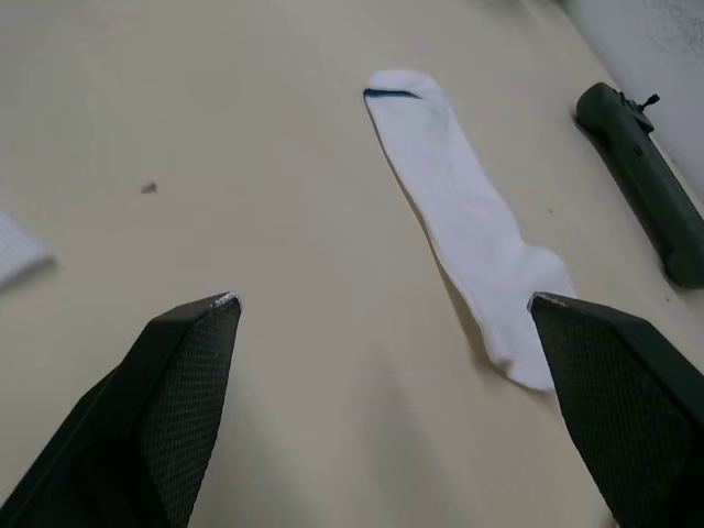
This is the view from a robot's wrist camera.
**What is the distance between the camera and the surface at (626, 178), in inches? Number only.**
15.9

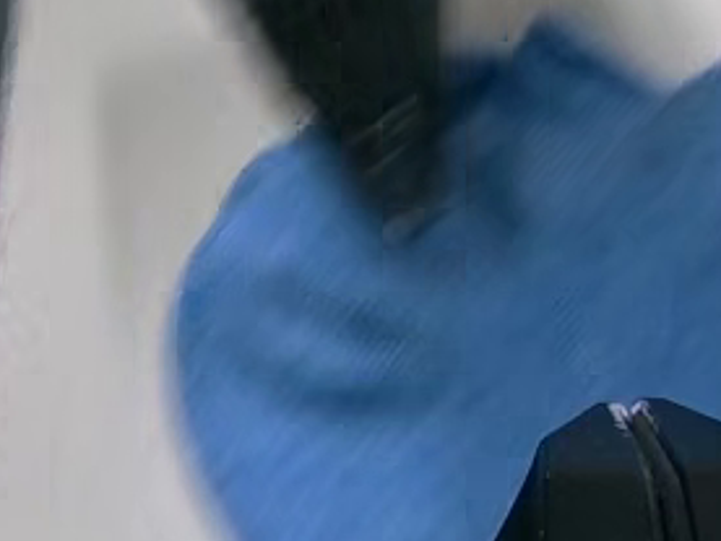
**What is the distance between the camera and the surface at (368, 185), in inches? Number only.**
4.9

